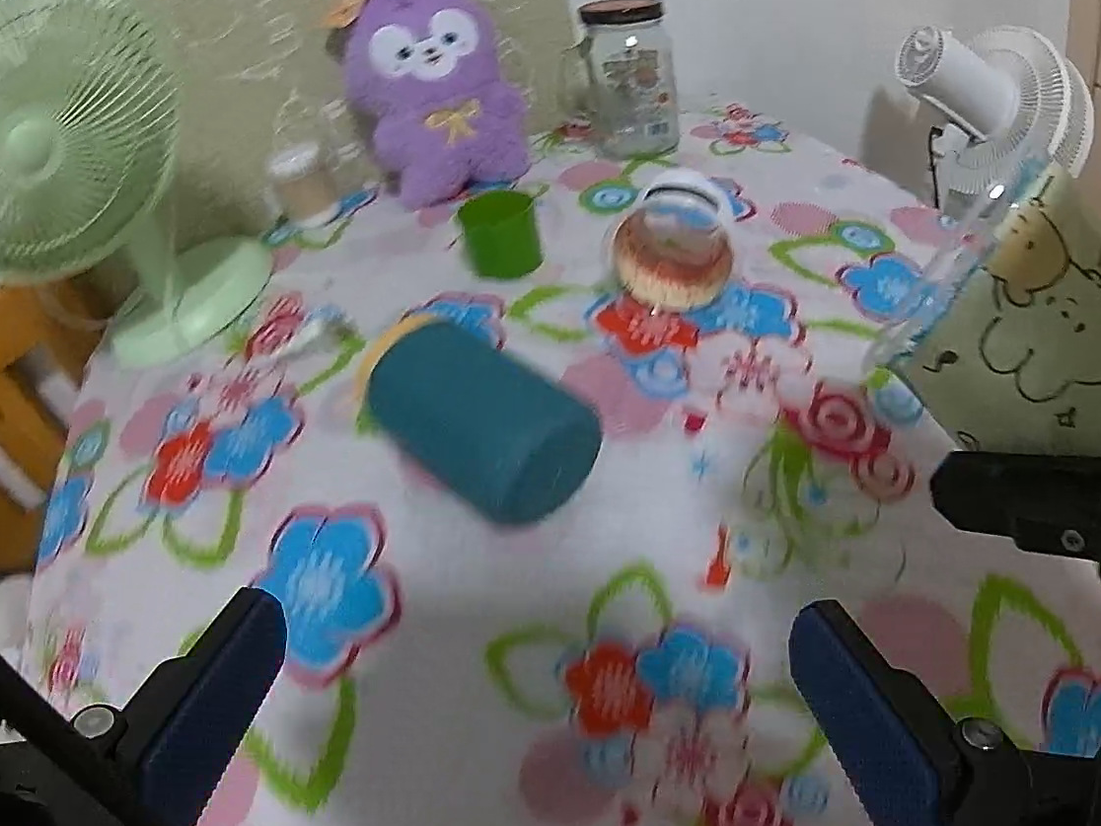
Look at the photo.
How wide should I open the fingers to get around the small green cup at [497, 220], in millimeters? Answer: 48
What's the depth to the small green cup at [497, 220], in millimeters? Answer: 394
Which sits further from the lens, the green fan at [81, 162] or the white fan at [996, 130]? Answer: white fan
